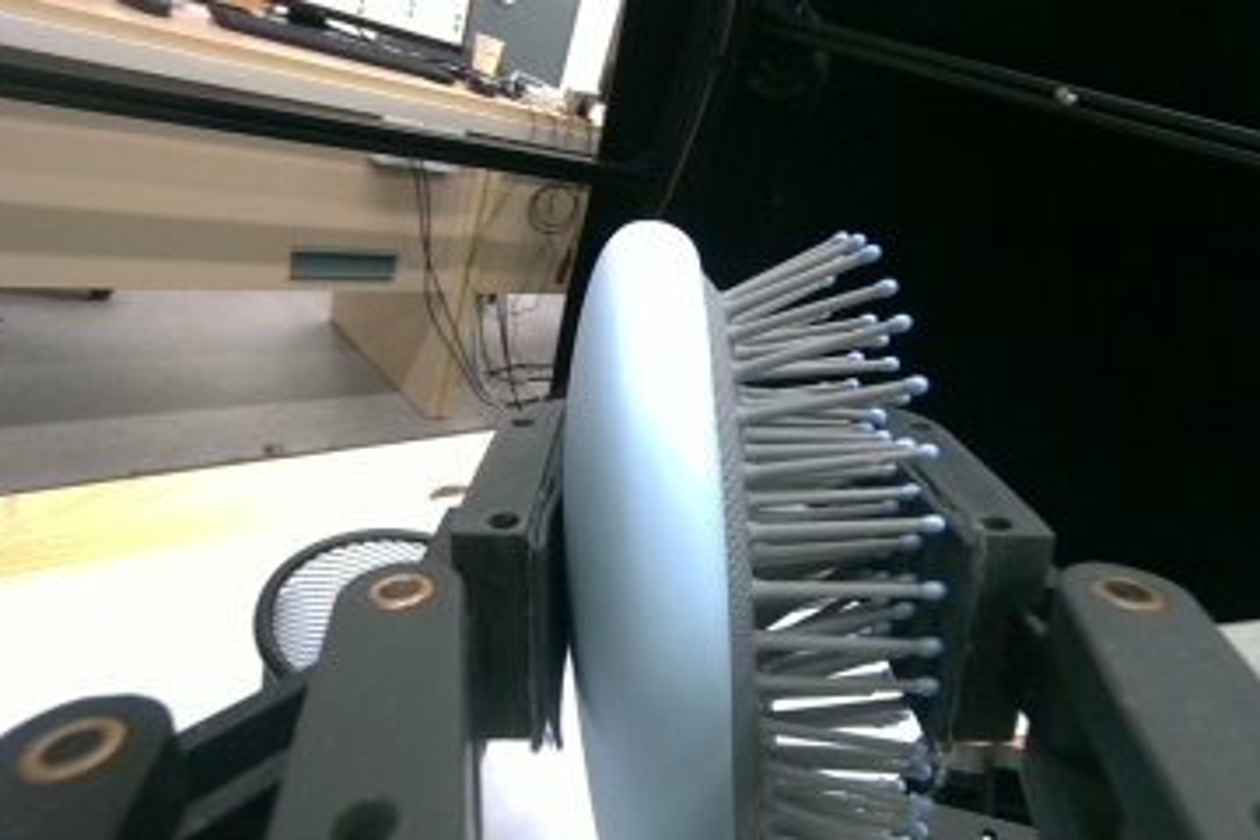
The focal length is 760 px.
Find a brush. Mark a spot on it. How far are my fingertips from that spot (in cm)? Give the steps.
Where the fingertips would meet: pixel (699, 469), depth ≈ 11.4 cm
Brush: pixel (698, 414), depth ≈ 7.8 cm
Forward = object depth − fingertip depth = 7.8 − 11.4 = -3.6 cm
Right of the fingertips ≈ -0.3 cm
Down from the fingertips ≈ -0.8 cm
Total distance = √(forward² + right² + down²) = √((-3.6)² + (-0.3)² + (-0.8)²) = 3.7 cm
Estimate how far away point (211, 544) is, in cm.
39.5
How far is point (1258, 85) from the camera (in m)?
0.907
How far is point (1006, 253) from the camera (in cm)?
117.5
